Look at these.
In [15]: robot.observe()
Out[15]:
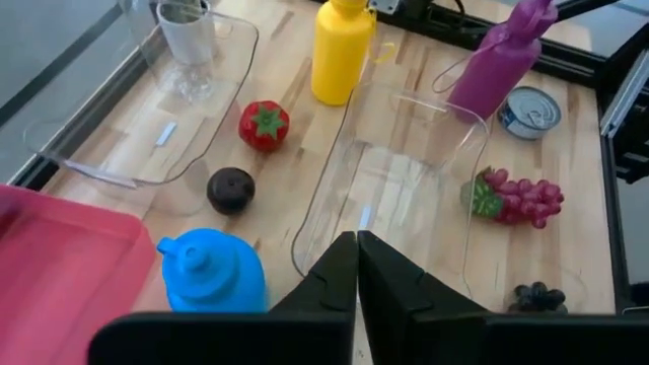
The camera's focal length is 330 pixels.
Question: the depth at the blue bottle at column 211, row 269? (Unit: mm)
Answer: roughly 205 millimeters

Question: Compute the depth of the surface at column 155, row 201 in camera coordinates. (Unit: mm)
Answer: roughly 380 millimeters

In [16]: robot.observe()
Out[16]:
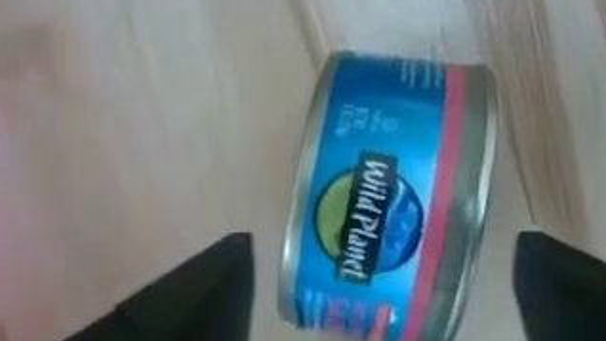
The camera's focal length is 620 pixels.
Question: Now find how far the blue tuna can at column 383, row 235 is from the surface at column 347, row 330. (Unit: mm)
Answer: roughly 30 millimeters

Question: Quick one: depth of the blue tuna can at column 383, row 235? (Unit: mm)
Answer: roughly 139 millimeters

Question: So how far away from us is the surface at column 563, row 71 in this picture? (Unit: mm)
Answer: roughly 211 millimeters

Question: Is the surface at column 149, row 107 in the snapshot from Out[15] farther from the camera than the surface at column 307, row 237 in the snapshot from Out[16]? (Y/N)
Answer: Y

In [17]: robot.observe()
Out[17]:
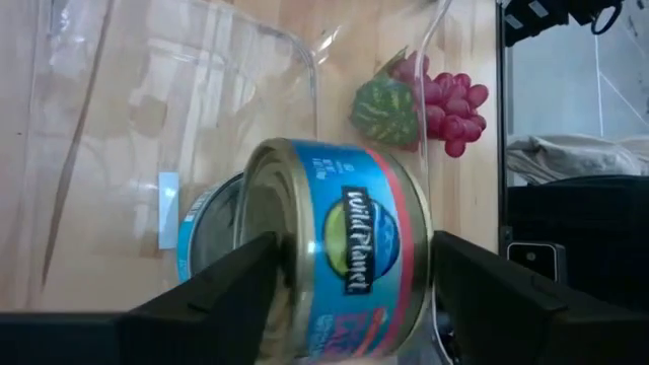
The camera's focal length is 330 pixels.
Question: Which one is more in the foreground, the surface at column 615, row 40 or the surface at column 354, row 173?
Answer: the surface at column 354, row 173

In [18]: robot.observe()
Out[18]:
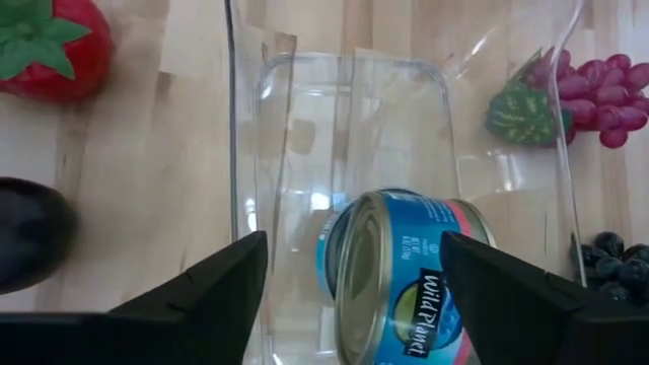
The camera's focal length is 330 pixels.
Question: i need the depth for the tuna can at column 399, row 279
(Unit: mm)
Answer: roughly 113 millimeters

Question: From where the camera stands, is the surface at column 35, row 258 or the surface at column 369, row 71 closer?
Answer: the surface at column 35, row 258

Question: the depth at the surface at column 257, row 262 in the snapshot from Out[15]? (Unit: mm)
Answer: roughly 261 millimeters

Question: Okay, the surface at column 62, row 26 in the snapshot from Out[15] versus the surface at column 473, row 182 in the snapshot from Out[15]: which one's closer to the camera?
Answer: the surface at column 473, row 182 in the snapshot from Out[15]

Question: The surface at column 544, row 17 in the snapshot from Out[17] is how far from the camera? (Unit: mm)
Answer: roughly 542 millimeters

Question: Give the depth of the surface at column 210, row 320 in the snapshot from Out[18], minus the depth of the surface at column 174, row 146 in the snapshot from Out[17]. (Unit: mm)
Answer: -108 millimeters

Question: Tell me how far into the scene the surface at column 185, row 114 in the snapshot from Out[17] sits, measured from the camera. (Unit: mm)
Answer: roughly 178 millimeters

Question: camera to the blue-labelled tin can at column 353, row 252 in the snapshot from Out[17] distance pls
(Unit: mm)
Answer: roughly 91 millimeters

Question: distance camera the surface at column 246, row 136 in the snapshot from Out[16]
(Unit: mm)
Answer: roughly 222 millimeters

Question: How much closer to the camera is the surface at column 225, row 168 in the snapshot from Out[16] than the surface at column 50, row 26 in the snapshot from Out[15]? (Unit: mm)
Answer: 1468 millimeters

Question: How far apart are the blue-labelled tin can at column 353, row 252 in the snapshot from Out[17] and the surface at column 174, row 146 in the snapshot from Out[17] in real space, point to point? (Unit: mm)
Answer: roughly 127 millimeters

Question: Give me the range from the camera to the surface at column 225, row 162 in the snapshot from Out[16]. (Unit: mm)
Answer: roughly 223 millimeters

